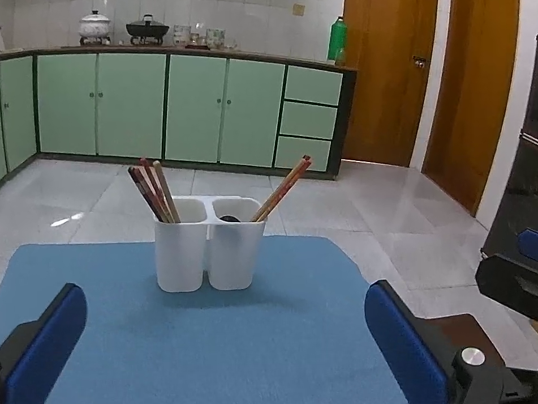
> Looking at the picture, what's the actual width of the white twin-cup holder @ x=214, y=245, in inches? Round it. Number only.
5
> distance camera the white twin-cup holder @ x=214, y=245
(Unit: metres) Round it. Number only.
0.46
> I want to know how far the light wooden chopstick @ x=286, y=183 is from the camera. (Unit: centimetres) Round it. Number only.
44
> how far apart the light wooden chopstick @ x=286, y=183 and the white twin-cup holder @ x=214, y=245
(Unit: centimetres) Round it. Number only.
13
